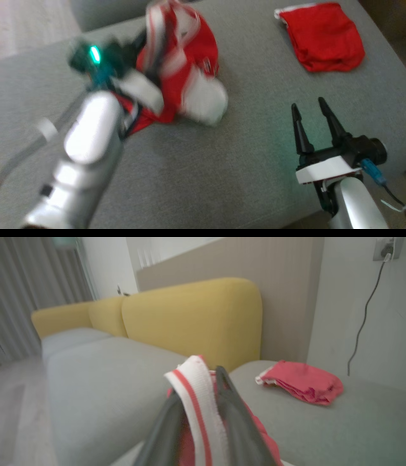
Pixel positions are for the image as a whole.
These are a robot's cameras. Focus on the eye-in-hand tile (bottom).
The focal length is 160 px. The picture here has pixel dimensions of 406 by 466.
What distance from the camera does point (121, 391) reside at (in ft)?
1.65

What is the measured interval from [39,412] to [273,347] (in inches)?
62.05

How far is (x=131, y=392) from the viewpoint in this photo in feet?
1.64

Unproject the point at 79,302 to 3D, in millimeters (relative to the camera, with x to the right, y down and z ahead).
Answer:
(-2217, -1005, 2695)

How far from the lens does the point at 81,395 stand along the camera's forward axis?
0.50 meters

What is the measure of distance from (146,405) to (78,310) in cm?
237.8

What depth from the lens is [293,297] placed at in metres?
0.69

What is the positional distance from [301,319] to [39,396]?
1.92 meters

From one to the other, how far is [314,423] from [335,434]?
0.04 m

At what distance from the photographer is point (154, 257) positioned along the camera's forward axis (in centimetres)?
160.9

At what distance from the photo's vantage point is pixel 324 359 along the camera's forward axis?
0.91m

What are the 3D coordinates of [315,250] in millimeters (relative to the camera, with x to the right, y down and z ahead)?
(485, -462, 635)

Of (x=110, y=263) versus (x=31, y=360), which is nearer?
(x=110, y=263)

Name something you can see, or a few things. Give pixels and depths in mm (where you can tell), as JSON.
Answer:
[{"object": "wall cable", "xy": [364, 320]}, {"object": "yellow backrest", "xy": [190, 319], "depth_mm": 739}]

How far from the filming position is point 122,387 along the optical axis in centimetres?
52.4

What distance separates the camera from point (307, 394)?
33.8 centimetres

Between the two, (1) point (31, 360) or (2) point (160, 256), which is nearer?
(2) point (160, 256)

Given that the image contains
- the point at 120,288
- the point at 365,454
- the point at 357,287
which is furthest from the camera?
the point at 120,288
